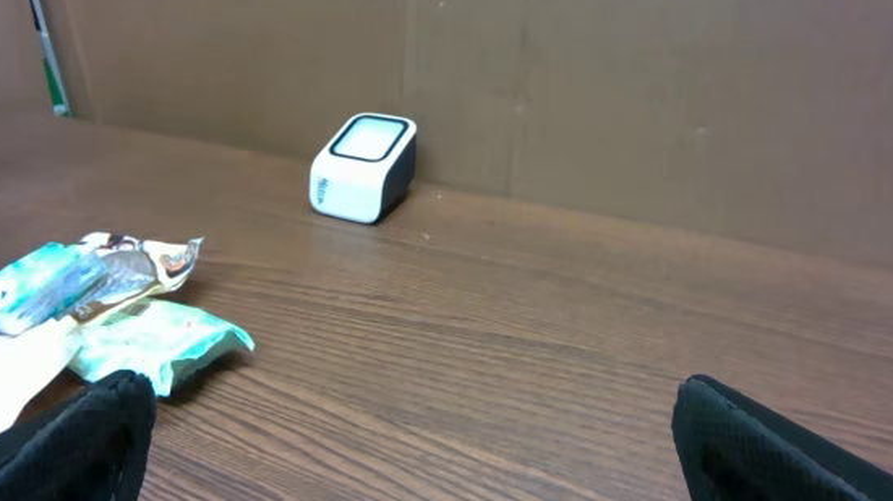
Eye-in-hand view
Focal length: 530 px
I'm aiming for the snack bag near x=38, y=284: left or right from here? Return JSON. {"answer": "left"}
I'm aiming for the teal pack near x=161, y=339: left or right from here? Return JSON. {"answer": "left"}
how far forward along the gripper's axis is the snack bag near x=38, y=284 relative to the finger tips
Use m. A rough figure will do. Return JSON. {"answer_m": 0.22}
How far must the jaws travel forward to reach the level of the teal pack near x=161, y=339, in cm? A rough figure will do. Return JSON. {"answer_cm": 20}
